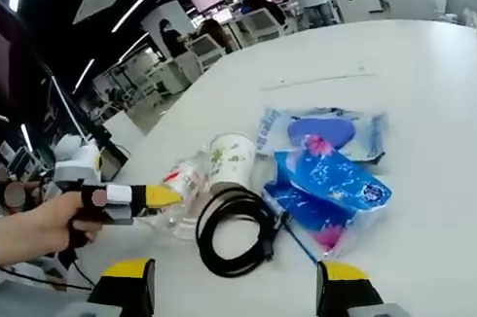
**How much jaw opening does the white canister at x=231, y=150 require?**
57 mm

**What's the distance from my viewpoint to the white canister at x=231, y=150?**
275 mm

